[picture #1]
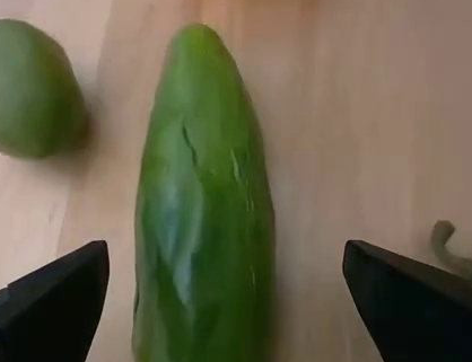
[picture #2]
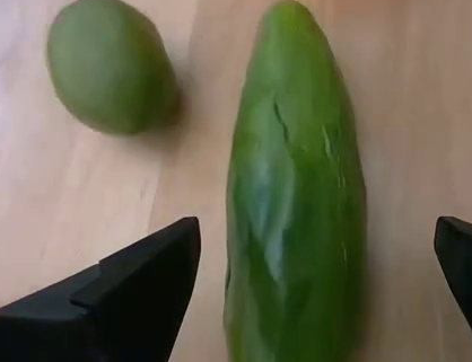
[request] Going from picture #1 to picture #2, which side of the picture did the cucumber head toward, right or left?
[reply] Right.
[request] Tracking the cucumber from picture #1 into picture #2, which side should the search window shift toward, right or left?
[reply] Right.
